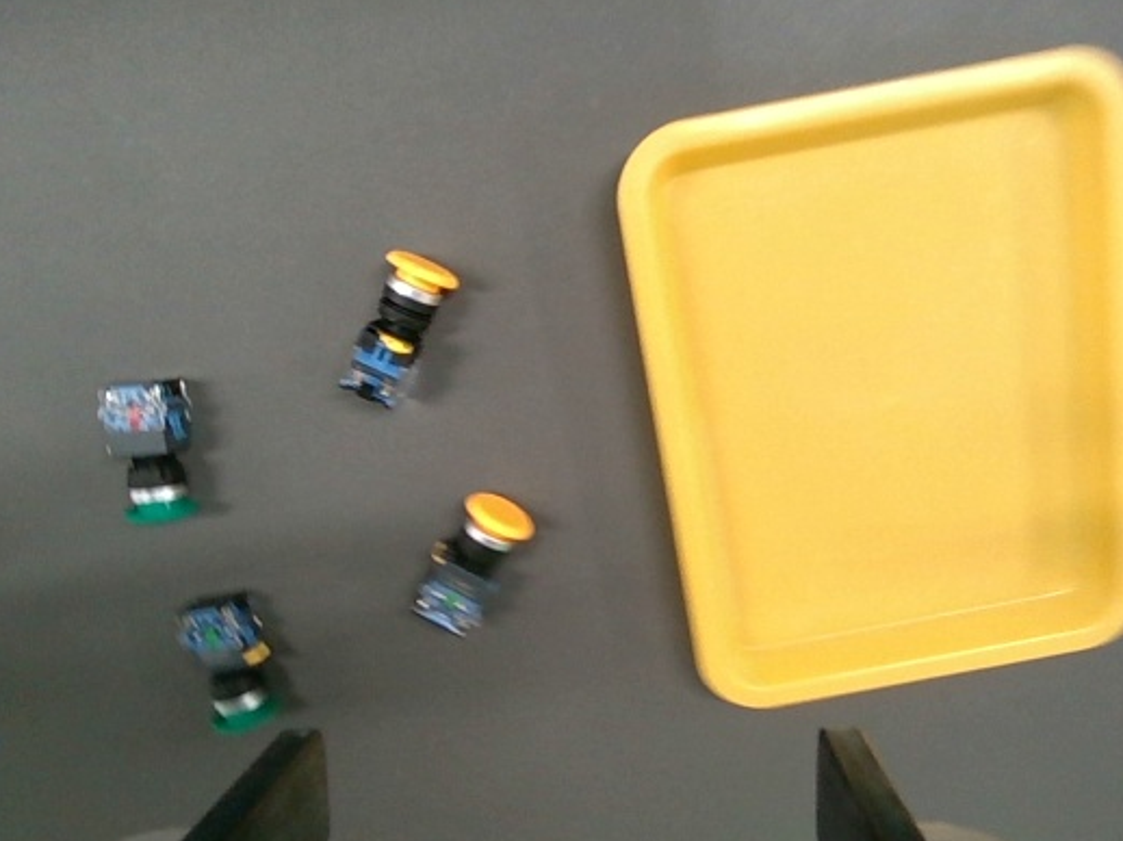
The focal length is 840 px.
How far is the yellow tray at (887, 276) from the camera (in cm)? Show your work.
True size ≈ 33.1 cm
Opposite edges: (866, 87), (967, 668)
Apparent size = √((967 − 866)² + (668 − 87)²) = 590 px
Depth = focal length × true size / apparent size = 840 × 33.1 / 590 = 47.1 cm
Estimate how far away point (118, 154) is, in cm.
44.0
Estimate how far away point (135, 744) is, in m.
0.53
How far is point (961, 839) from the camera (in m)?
0.56
